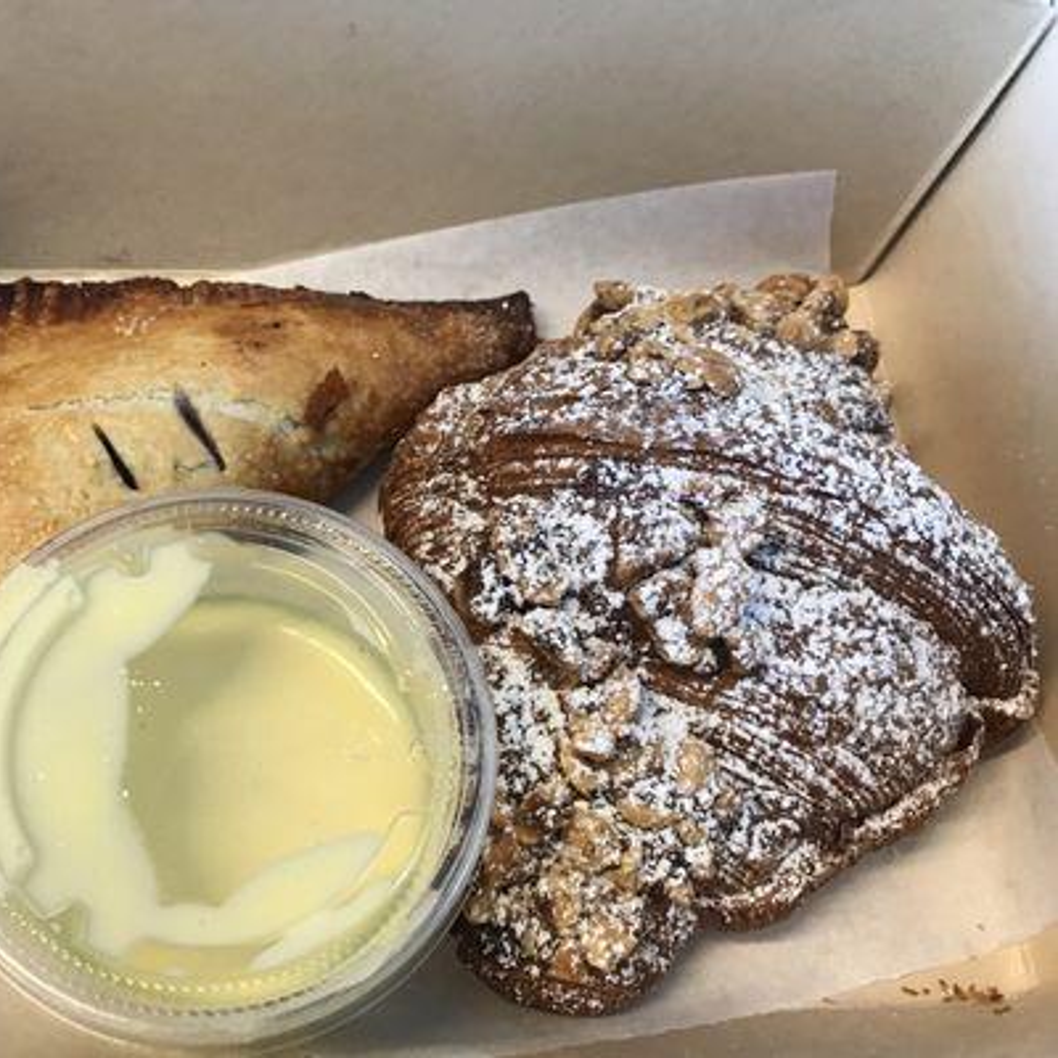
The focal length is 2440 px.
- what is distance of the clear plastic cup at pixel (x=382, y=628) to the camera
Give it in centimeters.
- Around 33.0 centimeters
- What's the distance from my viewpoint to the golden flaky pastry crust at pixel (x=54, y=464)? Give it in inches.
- Around 14.2 inches
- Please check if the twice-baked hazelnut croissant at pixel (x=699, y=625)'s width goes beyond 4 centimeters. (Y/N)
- Y
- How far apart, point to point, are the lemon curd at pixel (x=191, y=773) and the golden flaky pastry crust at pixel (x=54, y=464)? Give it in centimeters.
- Around 6.3 centimeters
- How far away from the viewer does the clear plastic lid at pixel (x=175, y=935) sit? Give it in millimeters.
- Around 311 millimeters
